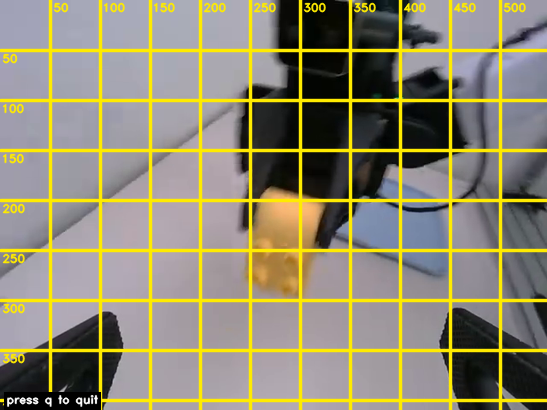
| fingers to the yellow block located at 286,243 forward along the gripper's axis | 0.062 metres |
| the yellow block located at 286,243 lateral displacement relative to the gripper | right 0.002 metres |
